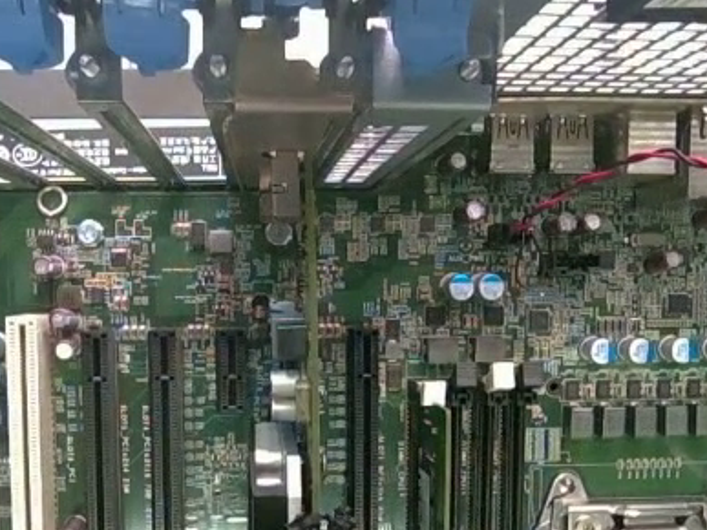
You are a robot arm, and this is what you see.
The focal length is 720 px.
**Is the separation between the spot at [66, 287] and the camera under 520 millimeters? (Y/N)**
Y

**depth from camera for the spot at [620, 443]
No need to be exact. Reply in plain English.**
By my estimate, the spot at [620, 443] is 243 millimeters from the camera.

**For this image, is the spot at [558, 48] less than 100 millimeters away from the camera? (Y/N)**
N

